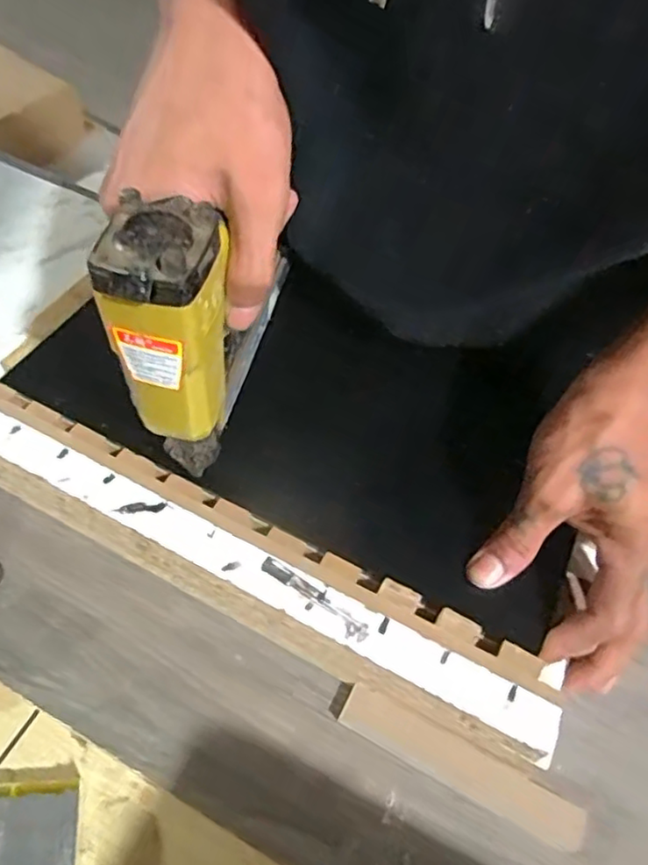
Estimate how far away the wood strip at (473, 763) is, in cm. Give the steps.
Edge pixels: (343, 697), (585, 838)
Real size: about 13.8 cm
Apparent size = sqrt((585 - 343)^2 + (838 - 697)^2) = 280 px
Focal length: about 620 px
Distance = focal length * real size / apparent size = 620 * 13.8 / 280 = 30.6 cm
